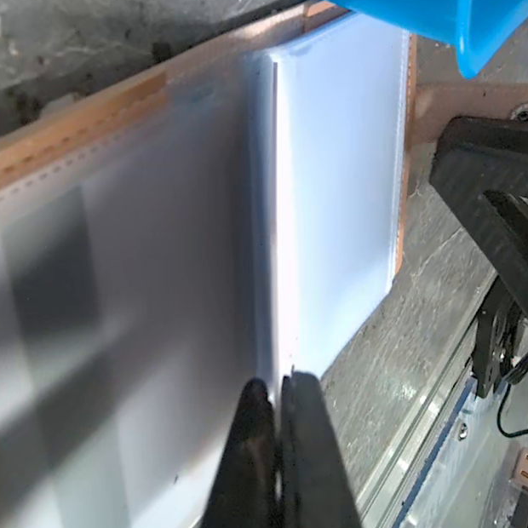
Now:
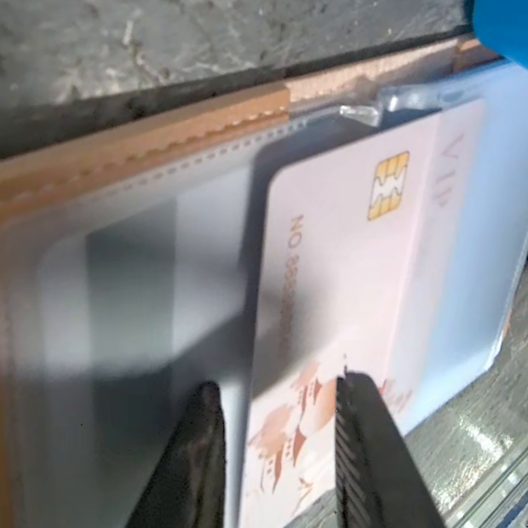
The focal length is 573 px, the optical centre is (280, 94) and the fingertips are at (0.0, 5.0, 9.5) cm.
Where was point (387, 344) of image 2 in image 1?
[293, 293]
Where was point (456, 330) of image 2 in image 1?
[348, 267]
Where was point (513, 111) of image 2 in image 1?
[364, 55]
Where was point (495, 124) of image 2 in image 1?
[349, 71]
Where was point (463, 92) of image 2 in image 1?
[312, 45]
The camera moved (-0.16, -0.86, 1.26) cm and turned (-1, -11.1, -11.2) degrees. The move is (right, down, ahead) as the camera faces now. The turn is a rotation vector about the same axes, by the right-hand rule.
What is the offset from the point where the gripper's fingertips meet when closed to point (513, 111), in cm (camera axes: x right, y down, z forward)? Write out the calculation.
Same point in image 1: (364, 55)
Lens distortion: small, but non-square pixels can throw off triangulation
Depth by eye ~ 12.2 cm
Right of the camera = (x - centre x) * depth / focal length = (513 - 280) * 12.2 / 573 = 5.0 cm
Down from the camera = (y - centre y) * depth / focal length = (111 - 94) * 12.2 / 573 = 0.4 cm
From the fingertips = (right, down, depth) - fingertips = (5.0, 0.4, 12.2) - (0.0, 5.0, 9.5) = (5.0, -4.6, 2.7) cm
If I closed now, would that point be between the fingertips? no
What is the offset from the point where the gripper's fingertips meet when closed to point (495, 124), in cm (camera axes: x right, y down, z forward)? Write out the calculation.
Same point in image 1: (349, 71)
Lens distortion: small
Without the rotation = (349, 71) rotated by (1, 11.1, 11.2) degrees = (470, 85)
Parallax in y = 85 - 124 = -39 px
Pixels from centre = 85 - 94 = -9 px
Depth = (focal length * move down - pixels from centre * move ahead) / parallax = (573 * (-0.86) - (-9) * 1.26) / (-39) = (-492.78 - (-11.34)) / (-39) = -481.44 / (-39) = 12.3 cm
Right of the camera = (x - centre x) * depth / focal length = (495 - 280) * 12.3 / 573 = 4.6 cm
Down from the camera = (y - centre y) * depth / focal length = (124 - 94) * 12.3 / 573 = 0.6 cm
From the fingertips = (right, down, depth) - fingertips = (4.6, 0.6, 12.3) - (0.0, 5.0, 9.5) = (4.6, -4.4, 2.8) cm
If I closed now, would that point be between the fingertips? no
